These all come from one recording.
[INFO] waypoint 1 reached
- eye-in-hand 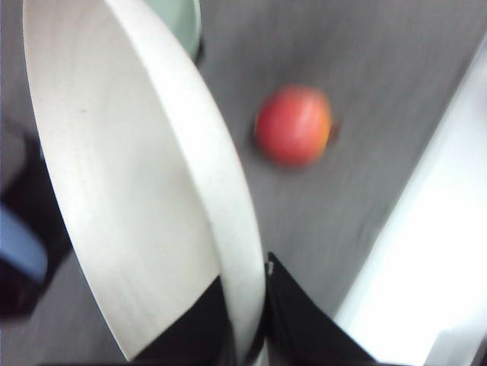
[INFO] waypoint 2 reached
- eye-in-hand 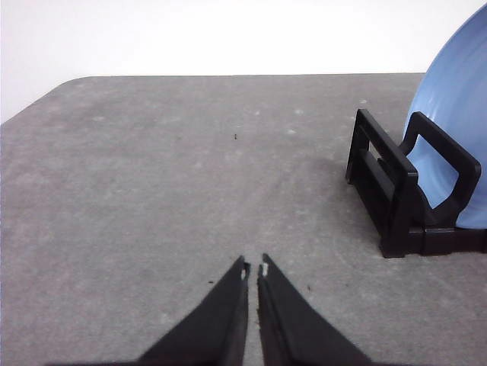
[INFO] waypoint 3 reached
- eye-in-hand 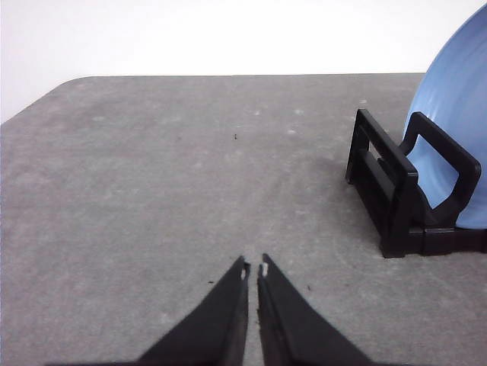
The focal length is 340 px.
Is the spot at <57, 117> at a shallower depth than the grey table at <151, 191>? No
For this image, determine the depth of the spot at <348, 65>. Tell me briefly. 69 cm from the camera.
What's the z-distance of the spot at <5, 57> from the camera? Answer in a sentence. It's roughly 68 cm from the lens.
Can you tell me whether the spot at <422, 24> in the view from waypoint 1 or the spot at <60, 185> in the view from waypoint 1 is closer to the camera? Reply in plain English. Looks like the spot at <60, 185> in the view from waypoint 1.
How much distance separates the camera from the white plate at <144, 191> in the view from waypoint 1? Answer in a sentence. The white plate at <144, 191> in the view from waypoint 1 sits about 18 cm away.
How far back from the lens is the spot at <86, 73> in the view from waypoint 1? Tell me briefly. About 17 cm from the camera.
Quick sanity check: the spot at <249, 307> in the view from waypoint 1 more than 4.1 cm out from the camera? Yes
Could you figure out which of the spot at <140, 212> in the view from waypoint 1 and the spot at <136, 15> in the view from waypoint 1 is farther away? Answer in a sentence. The spot at <140, 212> in the view from waypoint 1, it's more distant.
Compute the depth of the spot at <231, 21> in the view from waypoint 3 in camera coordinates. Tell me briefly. Depth: 65 cm.
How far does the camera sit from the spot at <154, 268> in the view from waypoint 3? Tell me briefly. Roughly 27 cm.
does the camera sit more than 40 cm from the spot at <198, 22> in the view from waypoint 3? Yes
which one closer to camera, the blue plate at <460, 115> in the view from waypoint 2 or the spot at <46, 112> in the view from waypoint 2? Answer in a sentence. The blue plate at <460, 115> in the view from waypoint 2 is closest.
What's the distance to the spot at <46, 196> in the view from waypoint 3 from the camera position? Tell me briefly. Close to 36 cm.
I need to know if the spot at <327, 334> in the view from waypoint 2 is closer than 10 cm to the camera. Yes
